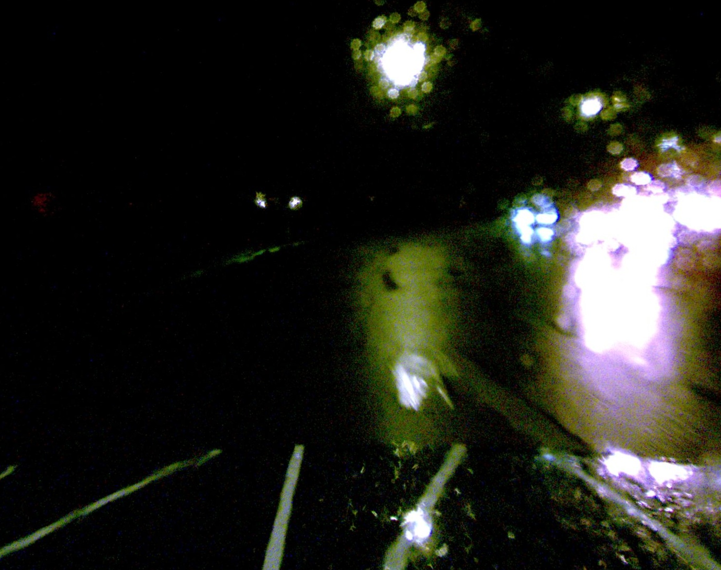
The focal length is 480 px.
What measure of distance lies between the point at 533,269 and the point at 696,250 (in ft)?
23.9

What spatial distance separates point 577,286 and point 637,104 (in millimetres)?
16171

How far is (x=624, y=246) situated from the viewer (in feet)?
56.8

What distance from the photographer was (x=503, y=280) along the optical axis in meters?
10.4

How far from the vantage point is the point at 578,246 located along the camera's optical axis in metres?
17.8

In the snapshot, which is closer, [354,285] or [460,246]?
[354,285]

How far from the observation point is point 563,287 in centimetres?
960

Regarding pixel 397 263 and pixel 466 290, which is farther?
pixel 397 263

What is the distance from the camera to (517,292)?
30.1 feet

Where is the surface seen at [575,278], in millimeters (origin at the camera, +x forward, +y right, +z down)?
(10636, 4469, -205)

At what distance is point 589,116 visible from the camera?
4824cm

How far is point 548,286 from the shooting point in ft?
32.1

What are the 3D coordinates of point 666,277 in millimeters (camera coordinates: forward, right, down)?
(10806, 6319, -249)

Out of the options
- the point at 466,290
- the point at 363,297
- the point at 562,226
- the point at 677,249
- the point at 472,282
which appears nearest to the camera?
the point at 363,297

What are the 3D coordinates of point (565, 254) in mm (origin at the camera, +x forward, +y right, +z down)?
(15354, 6229, -1022)

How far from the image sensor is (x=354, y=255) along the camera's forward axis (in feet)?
51.9

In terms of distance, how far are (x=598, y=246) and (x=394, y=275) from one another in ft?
32.7

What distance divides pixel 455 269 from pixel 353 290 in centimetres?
379

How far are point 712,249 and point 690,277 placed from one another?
6829 millimetres

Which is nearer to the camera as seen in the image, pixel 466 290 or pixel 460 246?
pixel 466 290

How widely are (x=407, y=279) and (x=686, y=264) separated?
7285mm

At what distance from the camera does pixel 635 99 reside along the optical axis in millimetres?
21341

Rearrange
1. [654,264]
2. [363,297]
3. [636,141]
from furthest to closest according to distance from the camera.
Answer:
[636,141]
[654,264]
[363,297]
